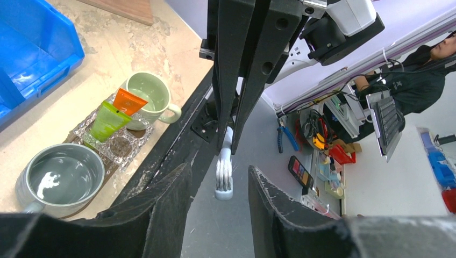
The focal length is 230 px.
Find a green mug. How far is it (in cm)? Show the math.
Location: (144, 84)
Edges: (136, 72), (168, 123)
Apparent size = sqrt((168 - 136)**2 + (123 - 72)**2) = 60 px
Real size ~ 12.9 cm
Distance from the camera = focal length * real size / apparent size = 230 * 12.9 / 60 = 49.5 cm
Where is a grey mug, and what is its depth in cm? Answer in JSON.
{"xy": [59, 182], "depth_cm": 37.1}
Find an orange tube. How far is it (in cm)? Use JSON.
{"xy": [128, 103], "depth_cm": 36.8}
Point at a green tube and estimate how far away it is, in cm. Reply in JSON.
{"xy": [111, 119], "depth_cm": 34.5}
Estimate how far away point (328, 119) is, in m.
1.48
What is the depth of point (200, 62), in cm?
77.1
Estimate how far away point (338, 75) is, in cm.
78.5
